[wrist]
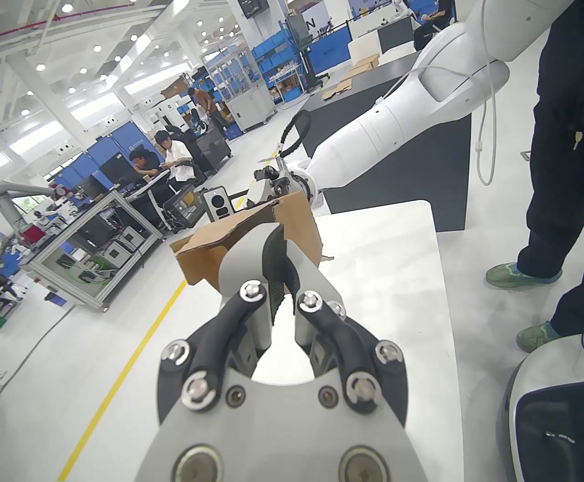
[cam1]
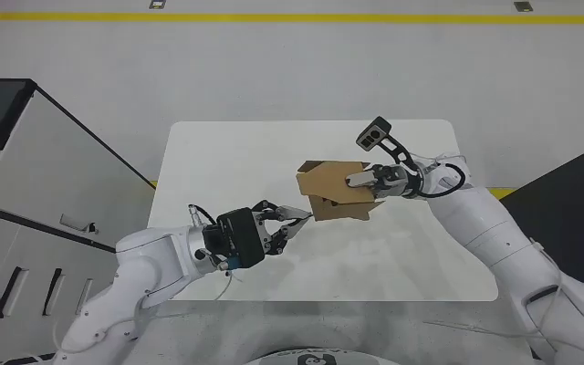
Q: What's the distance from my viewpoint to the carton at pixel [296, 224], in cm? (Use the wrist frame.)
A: 20 cm
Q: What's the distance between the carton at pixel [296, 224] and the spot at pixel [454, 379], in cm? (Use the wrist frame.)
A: 38 cm
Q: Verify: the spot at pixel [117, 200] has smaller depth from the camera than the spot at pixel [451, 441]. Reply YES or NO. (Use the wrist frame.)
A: NO
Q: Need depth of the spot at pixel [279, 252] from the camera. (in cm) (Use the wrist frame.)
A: 12 cm
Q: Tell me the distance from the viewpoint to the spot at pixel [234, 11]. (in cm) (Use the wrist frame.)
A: 440 cm
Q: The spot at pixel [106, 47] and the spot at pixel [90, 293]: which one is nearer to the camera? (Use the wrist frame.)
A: the spot at pixel [90, 293]
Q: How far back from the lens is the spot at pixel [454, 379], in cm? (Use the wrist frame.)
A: 34 cm
